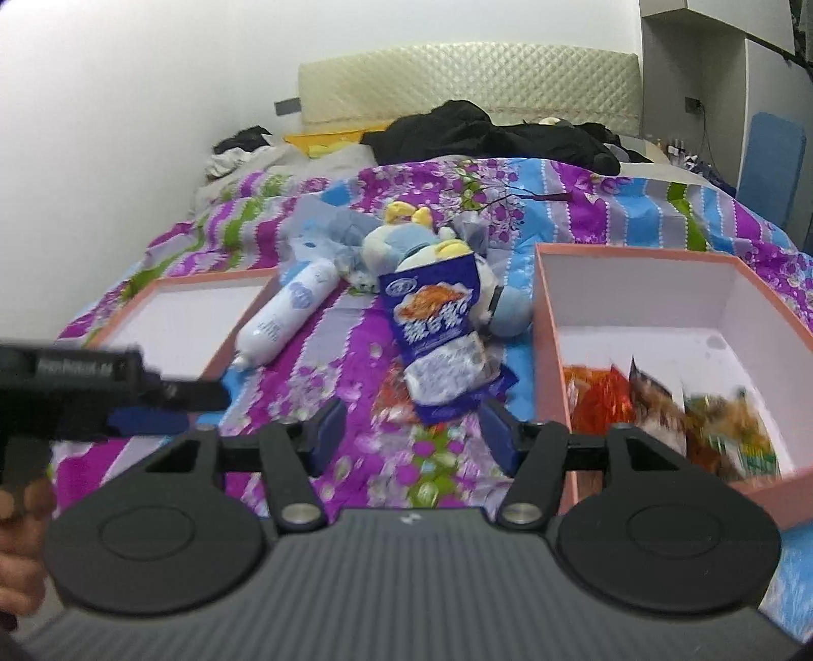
**Can the hand, opened 10cm, get around the white spray bottle? True or false?**
True.

